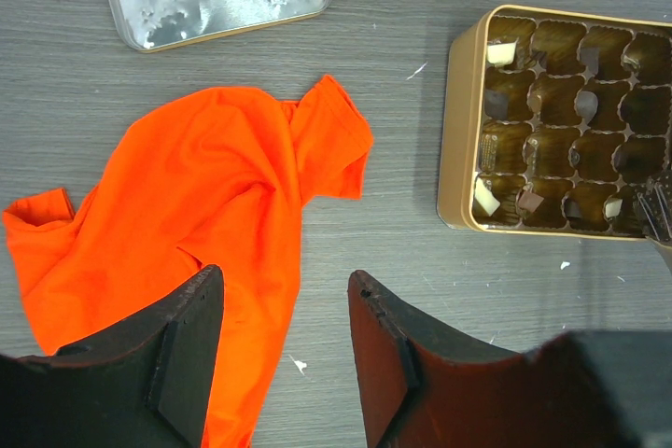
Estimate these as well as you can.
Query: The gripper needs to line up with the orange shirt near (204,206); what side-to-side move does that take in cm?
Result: 7.0 cm left
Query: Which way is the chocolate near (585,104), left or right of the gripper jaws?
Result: right
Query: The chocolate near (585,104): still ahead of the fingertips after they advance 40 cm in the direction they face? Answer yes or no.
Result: no
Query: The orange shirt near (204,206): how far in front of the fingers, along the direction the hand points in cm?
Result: 15.0 cm
